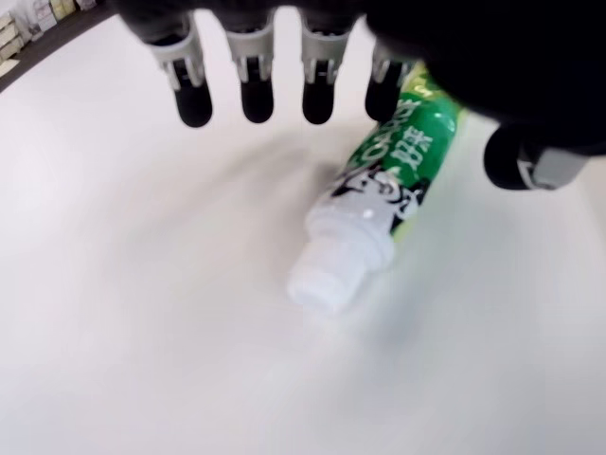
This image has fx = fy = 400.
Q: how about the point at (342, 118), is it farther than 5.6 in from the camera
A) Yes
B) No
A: A)
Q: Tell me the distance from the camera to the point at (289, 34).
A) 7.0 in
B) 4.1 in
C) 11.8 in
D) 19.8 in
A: C)
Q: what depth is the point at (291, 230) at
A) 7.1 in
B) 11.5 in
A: A)
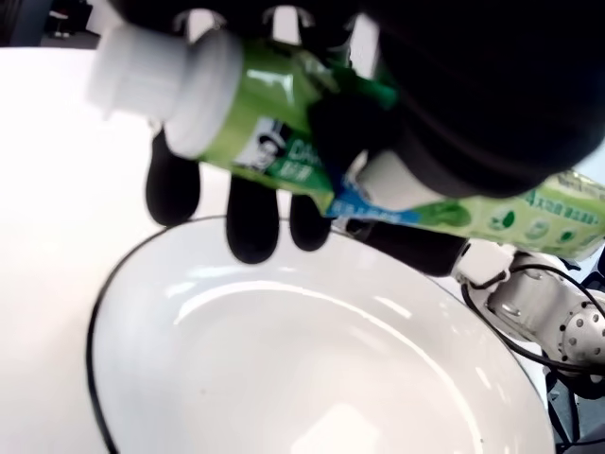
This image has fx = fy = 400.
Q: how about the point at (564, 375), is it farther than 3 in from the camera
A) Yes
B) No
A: A)
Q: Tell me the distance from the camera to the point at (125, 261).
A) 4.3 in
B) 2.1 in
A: A)
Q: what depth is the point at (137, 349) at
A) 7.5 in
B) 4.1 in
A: B)
